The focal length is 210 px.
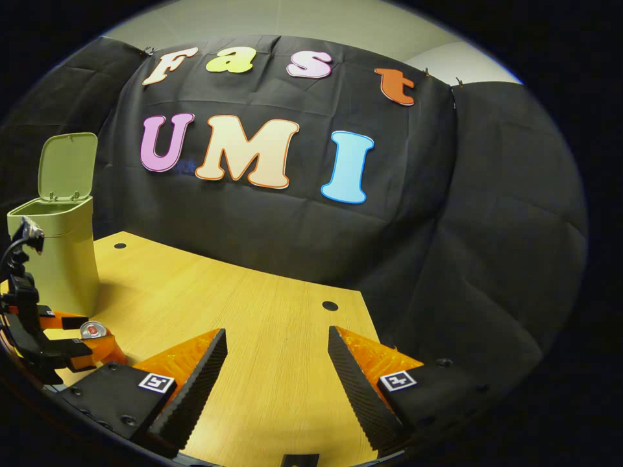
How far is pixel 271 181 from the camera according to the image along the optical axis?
2.343ft

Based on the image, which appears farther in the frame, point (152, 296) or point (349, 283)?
point (349, 283)

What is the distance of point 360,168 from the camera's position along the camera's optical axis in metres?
0.715

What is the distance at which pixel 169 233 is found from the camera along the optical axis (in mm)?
744

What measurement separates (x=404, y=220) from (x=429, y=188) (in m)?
0.192

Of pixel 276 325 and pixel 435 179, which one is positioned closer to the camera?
pixel 276 325

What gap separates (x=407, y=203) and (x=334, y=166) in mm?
311

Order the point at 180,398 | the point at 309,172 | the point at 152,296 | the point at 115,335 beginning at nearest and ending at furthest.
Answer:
the point at 180,398 < the point at 115,335 < the point at 152,296 < the point at 309,172

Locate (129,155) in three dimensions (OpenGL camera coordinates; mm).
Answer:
(-793, 443, -647)

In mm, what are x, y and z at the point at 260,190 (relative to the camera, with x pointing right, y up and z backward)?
(-172, 175, -719)

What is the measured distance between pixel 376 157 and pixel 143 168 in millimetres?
945

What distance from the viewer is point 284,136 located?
2.248ft

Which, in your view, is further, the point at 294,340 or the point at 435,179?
the point at 435,179

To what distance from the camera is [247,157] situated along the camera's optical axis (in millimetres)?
694

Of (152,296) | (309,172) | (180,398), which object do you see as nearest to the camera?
(180,398)

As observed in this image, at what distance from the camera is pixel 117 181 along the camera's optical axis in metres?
0.669

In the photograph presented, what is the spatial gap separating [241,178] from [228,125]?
0.250 metres

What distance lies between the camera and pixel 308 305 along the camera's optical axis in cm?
63.2

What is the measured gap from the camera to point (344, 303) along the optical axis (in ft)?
2.271

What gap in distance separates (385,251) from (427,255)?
0.680 feet

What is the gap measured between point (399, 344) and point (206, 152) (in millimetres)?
1219

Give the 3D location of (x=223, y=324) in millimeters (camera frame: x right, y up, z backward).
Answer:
(-204, -245, -434)

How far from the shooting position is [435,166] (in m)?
0.731
